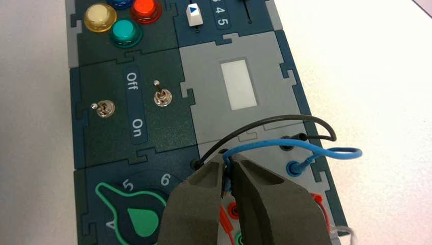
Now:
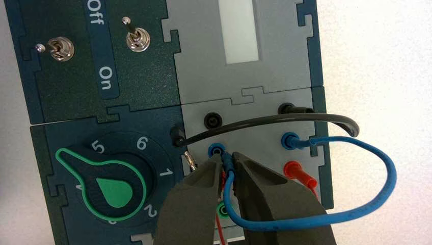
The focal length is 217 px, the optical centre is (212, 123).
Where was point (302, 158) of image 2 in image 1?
[308, 184]
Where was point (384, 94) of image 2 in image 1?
[377, 131]
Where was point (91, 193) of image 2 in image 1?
[122, 224]
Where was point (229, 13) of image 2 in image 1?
[230, 74]
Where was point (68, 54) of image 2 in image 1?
[110, 112]
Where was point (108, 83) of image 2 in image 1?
[138, 132]
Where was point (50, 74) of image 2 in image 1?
[95, 127]
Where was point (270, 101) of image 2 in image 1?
[271, 136]
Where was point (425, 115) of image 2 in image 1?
[422, 148]
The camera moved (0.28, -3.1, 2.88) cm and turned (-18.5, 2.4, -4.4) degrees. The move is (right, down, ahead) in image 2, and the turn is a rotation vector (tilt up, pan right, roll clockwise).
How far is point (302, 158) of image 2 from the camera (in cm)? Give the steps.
In image 1: (308, 184)
Lens distortion: small
Corrected for the turn = (308, 184) rotated by (18.5, -2.4, 4.4) degrees = (292, 118)
Parallax in y = 118 - 158 = -40 px
Pixels from centre = 118 - 123 = -5 px
Depth = (focal length * move down - pixels from centre * move ahead) / parallax = (217 * (-3.1) - (-5) * 2.88) / (-40) = (-672.7 - (-14.4)) / (-40) = -658.3 / (-40) = 16.5 cm
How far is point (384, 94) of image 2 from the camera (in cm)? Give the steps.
In image 1: (377, 131)
Lens distortion: small
Corrected for the turn = (377, 131) rotated by (18.5, -2.4, 4.4) degrees = (370, 73)
Parallax in y = 73 - 94 = -21 px
Pixels from centre = 73 - 123 = -50 px
Depth = (focal length * move down - pixels from centre * move ahead) / parallax = (217 * (-3.1) - (-50) * 2.88) / (-21) = (-672.7 - (-144)) / (-21) = -528.7 / (-21) = 25.2 cm
